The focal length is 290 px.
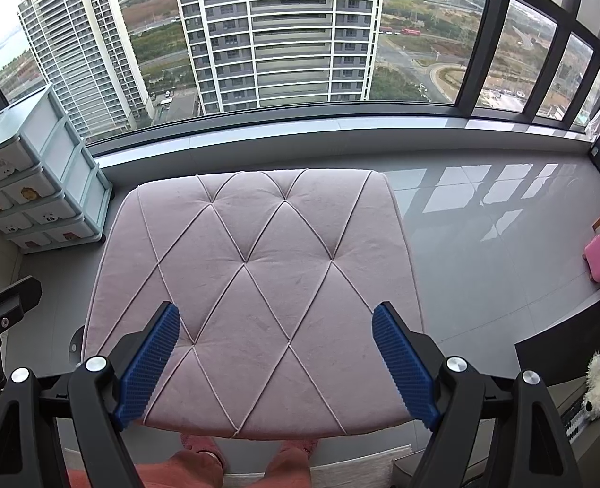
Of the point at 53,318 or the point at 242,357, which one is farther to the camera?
the point at 53,318

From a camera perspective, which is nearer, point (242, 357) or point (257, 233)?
point (242, 357)

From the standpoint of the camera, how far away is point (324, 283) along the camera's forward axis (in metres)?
0.507

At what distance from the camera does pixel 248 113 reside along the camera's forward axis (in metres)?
1.418

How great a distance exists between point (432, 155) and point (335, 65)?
79.5 cm

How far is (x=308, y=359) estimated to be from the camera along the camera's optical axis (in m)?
0.438

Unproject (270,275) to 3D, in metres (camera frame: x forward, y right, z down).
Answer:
(0.510, -0.052, 0.055)

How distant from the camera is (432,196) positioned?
1.451 meters

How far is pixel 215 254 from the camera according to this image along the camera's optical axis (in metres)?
0.529

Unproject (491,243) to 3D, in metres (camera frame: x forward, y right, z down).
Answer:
(1.314, 1.027, 0.011)

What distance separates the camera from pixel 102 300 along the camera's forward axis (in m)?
0.472

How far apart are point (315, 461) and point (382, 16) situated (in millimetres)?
2002

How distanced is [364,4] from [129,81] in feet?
4.374

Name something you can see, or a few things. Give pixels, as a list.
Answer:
- dark tabletop (583, 342)

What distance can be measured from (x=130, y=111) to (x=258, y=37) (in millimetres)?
848

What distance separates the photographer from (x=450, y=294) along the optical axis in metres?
1.174

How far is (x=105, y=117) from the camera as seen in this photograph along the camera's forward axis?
52.42 inches

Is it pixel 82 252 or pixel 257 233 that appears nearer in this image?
pixel 257 233
